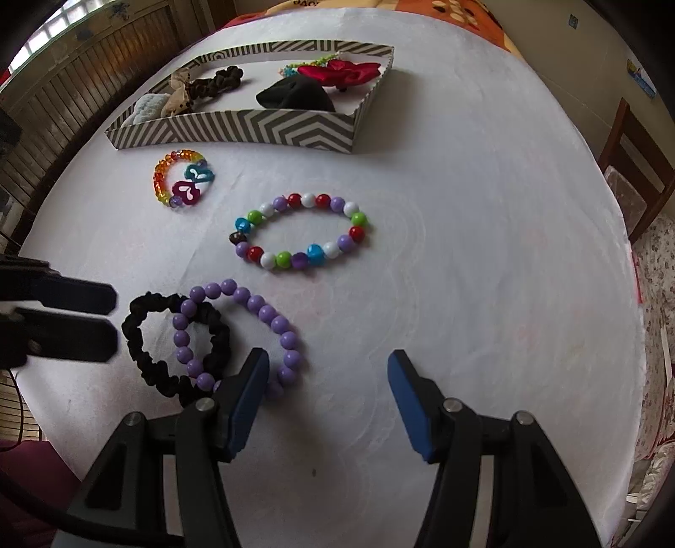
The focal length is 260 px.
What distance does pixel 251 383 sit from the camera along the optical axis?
0.305 ft

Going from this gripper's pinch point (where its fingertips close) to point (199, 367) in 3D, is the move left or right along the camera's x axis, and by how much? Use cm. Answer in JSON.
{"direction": "left", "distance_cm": 6.5}

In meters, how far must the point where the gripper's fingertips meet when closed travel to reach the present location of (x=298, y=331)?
0.021

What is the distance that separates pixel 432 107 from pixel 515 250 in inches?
6.97

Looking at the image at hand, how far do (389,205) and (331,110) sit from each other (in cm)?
9.2

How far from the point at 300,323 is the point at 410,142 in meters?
0.170

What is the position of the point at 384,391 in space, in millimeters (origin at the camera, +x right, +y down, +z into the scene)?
(29, 52, 120)

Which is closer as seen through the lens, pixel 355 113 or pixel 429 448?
pixel 429 448

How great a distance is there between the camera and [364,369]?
125mm

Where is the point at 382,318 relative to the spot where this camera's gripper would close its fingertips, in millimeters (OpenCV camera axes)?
(28, -20, 5)

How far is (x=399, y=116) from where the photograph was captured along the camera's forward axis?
198 mm

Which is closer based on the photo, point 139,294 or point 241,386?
point 241,386

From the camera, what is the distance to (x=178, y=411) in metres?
0.119

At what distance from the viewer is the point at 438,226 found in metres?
0.153

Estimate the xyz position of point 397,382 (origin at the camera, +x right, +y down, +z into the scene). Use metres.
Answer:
(0.031, 0.041, 0.104)

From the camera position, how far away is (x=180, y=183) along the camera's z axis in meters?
0.157

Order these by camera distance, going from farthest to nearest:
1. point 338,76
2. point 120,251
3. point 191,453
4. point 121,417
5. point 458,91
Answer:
1. point 458,91
2. point 338,76
3. point 120,251
4. point 121,417
5. point 191,453

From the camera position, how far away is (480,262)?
142 millimetres

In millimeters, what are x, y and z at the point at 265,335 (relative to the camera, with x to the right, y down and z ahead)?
(-32, 25, 133)

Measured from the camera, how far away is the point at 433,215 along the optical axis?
0.511ft

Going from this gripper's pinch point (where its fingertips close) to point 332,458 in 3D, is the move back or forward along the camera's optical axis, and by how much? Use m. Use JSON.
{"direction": "back", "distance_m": 0.020}

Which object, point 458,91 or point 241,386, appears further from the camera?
point 458,91

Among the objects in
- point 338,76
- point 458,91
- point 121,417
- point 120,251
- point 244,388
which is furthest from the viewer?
point 458,91

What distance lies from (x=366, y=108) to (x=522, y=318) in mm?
202

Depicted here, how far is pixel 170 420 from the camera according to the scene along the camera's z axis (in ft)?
0.229

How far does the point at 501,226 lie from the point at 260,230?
167 mm
